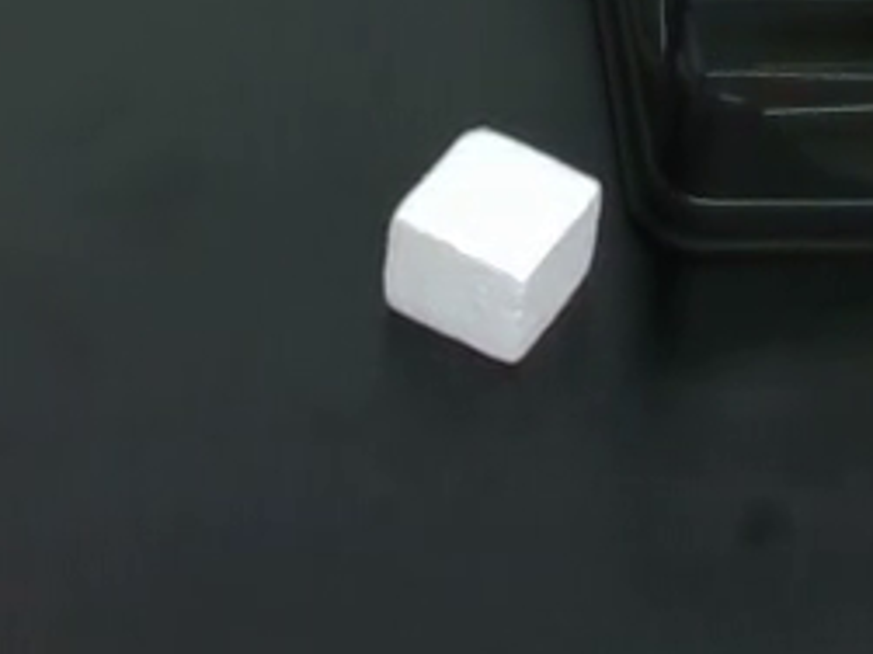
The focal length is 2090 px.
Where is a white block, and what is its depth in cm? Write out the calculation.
Position in the image: (492, 241)
Endpoints: (445, 335), (537, 151)
Apparent size = √((537 − 445)² + (335 − 151)²) = 206 px
Actual size ≈ 4.5 cm
Depth = focal length × actual size / apparent size = 2090 × 4.5 / 206 = 45.7 cm
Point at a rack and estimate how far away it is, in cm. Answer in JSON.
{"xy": [857, 53], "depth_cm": 53.0}
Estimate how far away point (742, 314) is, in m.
0.472
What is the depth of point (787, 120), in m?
0.479
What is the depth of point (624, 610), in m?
0.408
